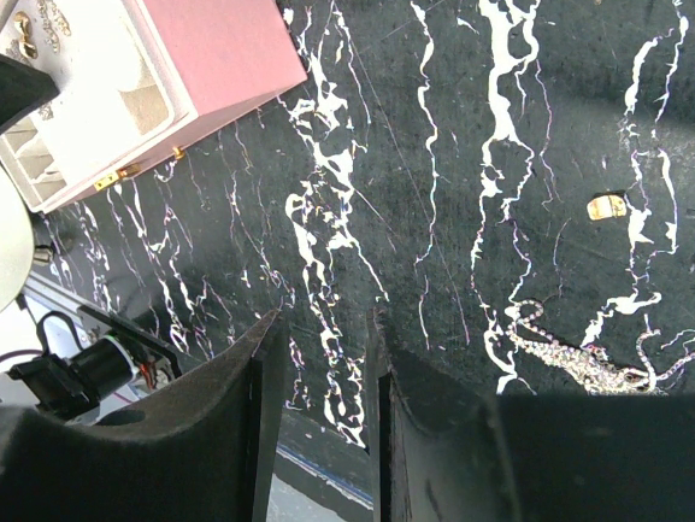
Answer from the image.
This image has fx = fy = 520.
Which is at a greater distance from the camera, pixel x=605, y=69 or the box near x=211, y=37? the box near x=211, y=37
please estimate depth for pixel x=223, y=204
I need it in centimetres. approx. 38.4 centimetres
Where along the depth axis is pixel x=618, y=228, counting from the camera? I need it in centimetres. approx. 22.0 centimetres
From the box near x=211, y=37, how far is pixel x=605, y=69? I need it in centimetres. approx. 16.9 centimetres
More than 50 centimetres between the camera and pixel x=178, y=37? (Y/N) N
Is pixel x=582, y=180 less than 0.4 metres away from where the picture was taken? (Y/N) Y
